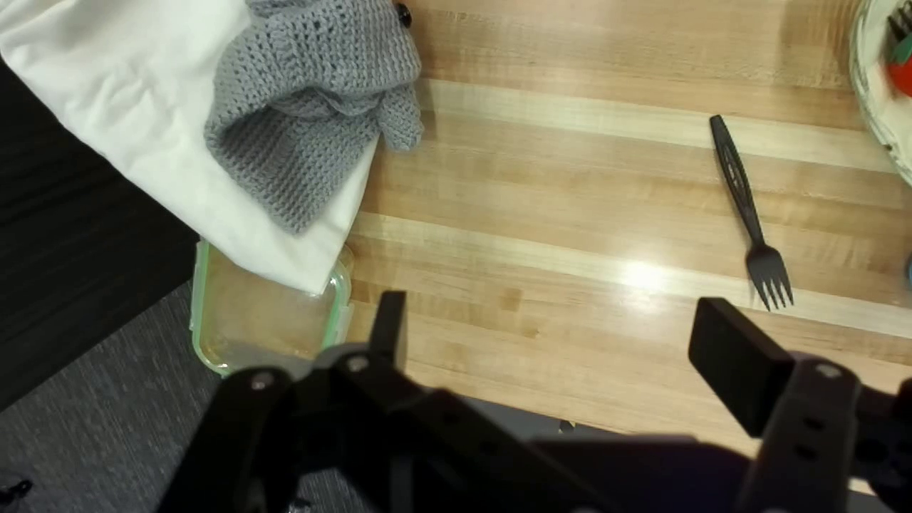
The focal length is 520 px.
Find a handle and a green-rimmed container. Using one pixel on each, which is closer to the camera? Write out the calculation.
Handle: pixel (727, 152), depth ≈ 40.2 cm
Green-rimmed container: pixel (264, 323), depth ≈ 53.2 cm
Depths: 40.2 < 53.2
Closer: handle
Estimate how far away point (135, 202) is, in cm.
82.0
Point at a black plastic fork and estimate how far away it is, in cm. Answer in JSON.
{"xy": [767, 273], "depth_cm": 43.2}
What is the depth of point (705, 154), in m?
0.41
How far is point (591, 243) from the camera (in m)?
0.47
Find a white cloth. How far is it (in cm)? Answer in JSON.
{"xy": [112, 58], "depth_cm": 34.5}
